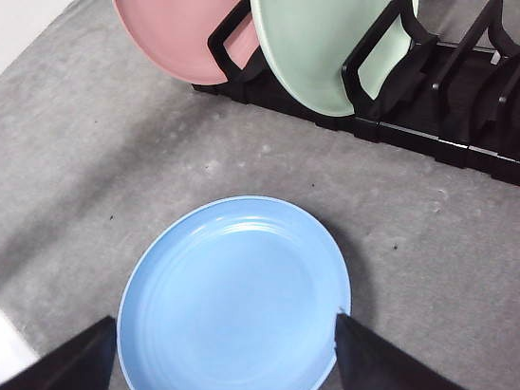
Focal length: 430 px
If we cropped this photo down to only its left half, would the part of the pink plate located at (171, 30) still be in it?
Yes.
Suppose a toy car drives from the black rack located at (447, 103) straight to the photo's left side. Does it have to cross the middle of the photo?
Yes.
